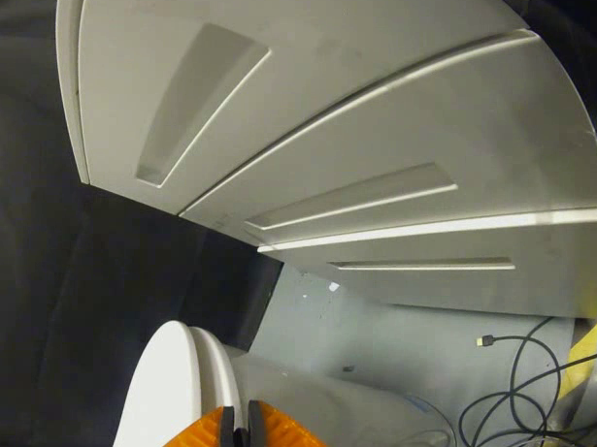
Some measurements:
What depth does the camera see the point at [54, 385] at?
62.8 centimeters

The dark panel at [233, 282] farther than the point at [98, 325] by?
26.6 centimeters

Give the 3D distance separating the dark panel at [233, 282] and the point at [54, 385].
75.0 centimeters

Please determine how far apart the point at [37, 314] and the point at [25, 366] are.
21.3 centimeters

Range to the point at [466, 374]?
36.7 centimeters

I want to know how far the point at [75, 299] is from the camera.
71.4 centimeters

